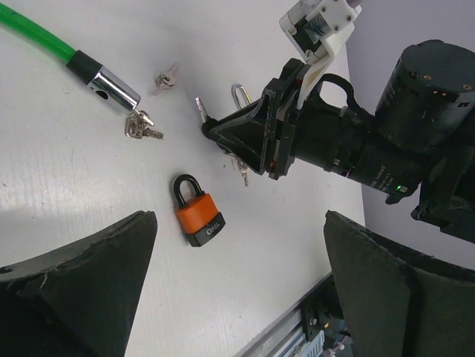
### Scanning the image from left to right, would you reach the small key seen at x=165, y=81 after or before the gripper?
before

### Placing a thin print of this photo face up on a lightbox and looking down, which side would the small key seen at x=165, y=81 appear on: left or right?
left

